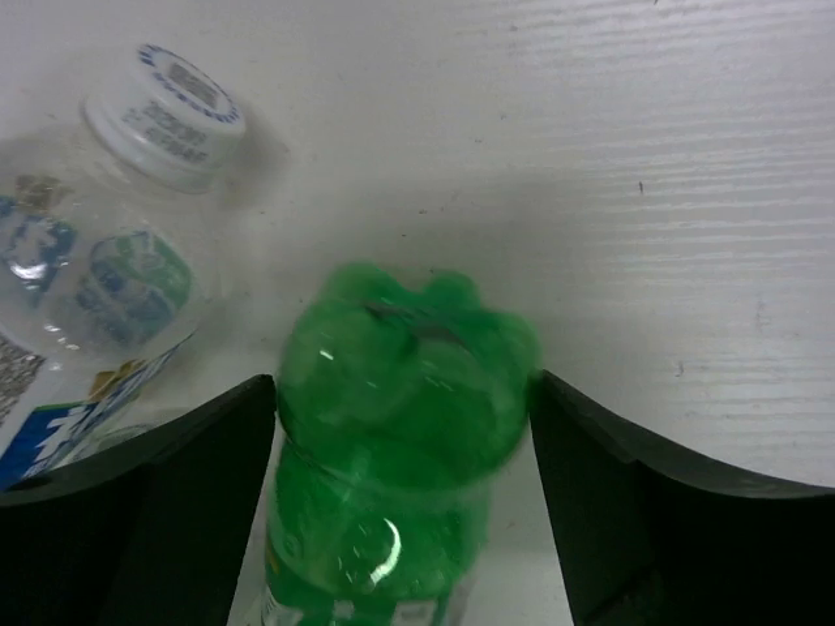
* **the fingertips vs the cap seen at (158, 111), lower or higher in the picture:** lower
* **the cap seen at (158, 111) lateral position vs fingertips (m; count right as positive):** -0.049
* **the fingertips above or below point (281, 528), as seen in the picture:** above
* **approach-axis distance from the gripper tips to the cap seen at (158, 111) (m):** 0.021
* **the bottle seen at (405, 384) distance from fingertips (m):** 0.032
